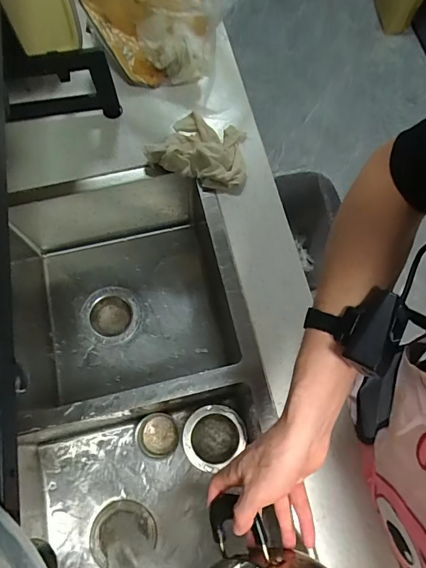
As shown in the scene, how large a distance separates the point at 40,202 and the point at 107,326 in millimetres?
265

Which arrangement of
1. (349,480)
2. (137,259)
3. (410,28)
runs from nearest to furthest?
(349,480) < (137,259) < (410,28)

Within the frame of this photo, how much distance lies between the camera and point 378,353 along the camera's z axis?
0.335 meters

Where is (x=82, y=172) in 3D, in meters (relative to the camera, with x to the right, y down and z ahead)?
(-0.211, -0.180, 0.671)

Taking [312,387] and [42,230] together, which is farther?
[42,230]

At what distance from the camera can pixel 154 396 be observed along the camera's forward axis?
57.3cm

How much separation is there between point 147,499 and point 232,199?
20.62 inches

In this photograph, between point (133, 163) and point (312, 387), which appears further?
point (133, 163)

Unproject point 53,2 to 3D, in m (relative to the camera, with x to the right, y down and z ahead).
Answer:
(-0.210, -0.371, 0.550)

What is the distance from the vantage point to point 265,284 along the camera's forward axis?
0.626 meters

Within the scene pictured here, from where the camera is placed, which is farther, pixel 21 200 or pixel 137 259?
pixel 137 259

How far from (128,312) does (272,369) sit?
32.7 cm

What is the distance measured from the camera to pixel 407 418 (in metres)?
0.377

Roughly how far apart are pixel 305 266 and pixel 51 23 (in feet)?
1.909

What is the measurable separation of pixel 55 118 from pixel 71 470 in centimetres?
58.5

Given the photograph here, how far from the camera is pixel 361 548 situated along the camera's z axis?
0.525 m

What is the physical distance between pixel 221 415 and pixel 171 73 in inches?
22.97

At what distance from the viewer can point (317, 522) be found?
0.535 metres

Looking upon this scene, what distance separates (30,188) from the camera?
0.668m

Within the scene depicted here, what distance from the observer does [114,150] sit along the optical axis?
0.671 m

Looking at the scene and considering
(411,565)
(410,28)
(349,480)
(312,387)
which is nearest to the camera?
(312,387)

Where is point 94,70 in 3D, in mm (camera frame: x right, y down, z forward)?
(-173, -311, 604)

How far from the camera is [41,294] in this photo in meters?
0.825
